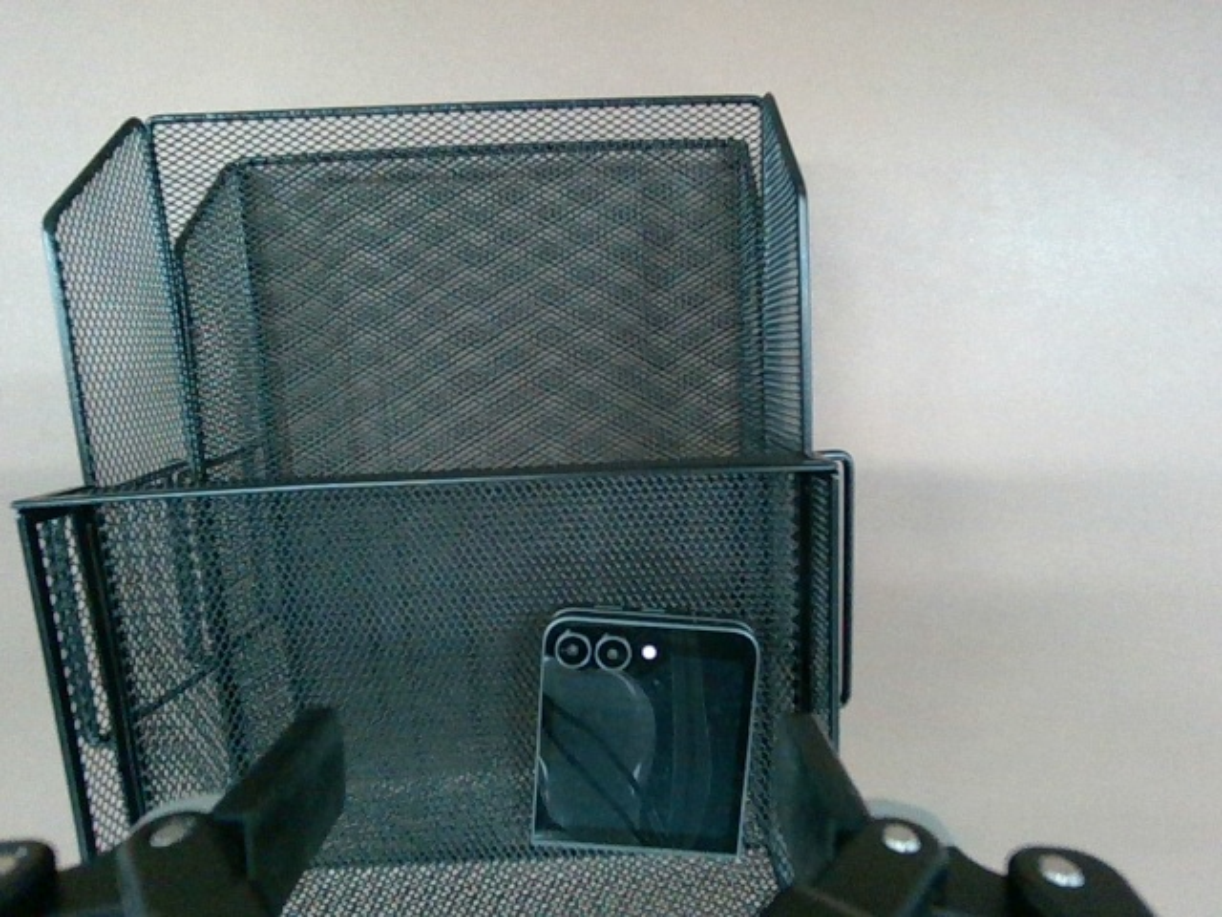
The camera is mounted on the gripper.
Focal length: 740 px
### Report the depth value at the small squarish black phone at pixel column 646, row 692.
Approximately 24.4 centimetres.

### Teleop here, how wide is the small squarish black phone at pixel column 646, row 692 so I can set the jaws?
Approximately 7.1 centimetres.

